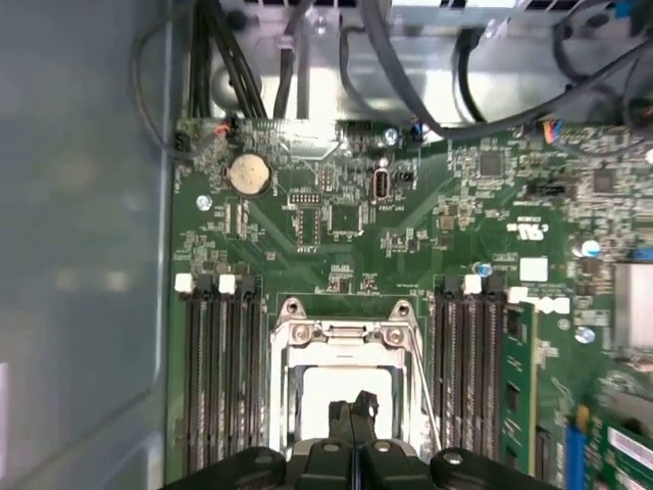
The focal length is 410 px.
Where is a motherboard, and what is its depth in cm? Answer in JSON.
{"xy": [456, 281], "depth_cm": 18.8}
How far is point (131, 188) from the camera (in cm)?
17.1
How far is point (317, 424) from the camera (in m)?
0.196
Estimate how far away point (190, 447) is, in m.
0.202
